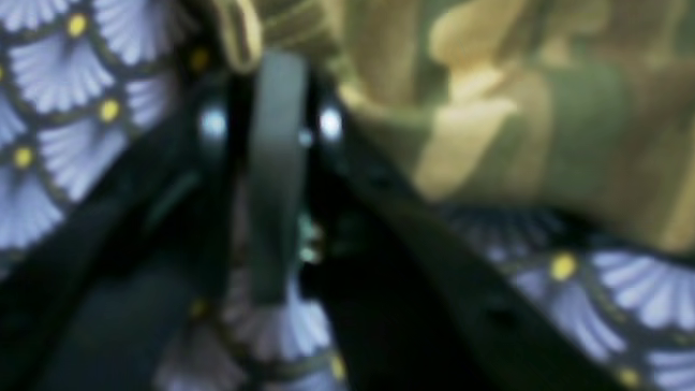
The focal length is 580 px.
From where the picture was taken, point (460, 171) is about 0.124 meters away.
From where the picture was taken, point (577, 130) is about 0.126 meters away.
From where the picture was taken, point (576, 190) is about 0.129 meters away.
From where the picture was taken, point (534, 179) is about 0.126 meters away.
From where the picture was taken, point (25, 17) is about 0.148 meters away.
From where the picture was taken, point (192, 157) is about 0.088 meters away.
